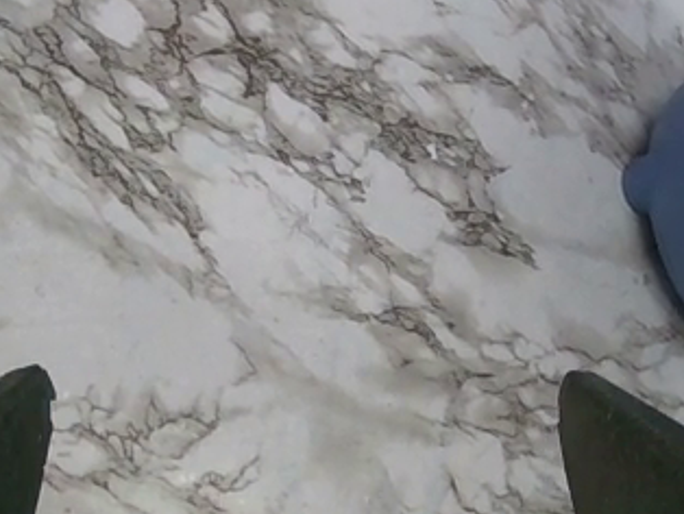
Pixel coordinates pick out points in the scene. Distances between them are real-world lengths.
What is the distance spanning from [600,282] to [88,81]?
317 millimetres

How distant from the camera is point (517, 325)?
457 millimetres

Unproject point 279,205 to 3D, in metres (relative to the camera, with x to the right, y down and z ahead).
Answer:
(-0.027, -0.022, 0.380)

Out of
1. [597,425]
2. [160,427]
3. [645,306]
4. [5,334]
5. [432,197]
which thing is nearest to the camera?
[597,425]

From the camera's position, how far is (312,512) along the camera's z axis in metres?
0.36

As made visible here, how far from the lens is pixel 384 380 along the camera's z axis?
0.40 meters

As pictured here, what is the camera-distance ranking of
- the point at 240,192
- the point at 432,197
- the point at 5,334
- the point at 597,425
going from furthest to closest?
the point at 432,197, the point at 240,192, the point at 5,334, the point at 597,425

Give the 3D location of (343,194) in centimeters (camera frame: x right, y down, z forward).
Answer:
(0.1, -2.9, 40.3)

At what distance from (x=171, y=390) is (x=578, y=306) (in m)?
0.26

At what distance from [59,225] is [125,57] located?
3.05 inches

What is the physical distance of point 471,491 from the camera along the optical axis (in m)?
0.41

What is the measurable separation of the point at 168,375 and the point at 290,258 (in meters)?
0.08

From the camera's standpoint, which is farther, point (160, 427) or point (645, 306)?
point (645, 306)

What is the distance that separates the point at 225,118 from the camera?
37.2cm

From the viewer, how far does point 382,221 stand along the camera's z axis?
0.41 metres

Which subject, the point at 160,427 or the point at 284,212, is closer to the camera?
the point at 160,427

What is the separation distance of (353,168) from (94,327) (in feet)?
0.49

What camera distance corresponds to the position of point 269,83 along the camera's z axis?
390 millimetres

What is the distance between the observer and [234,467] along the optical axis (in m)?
0.34

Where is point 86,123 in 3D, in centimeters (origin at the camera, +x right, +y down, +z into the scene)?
(-9.9, -5.2, 33.3)

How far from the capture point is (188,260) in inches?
13.69

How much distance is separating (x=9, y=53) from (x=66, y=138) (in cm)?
3.7

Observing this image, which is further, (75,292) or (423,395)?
(423,395)
